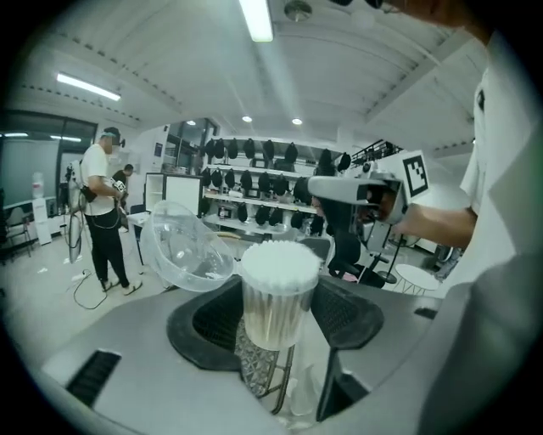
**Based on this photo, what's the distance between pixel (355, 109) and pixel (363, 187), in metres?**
approx. 2.65 m

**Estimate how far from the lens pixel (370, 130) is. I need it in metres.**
approx. 1.78 m

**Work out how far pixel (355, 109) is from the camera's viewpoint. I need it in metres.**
approx. 1.59 m

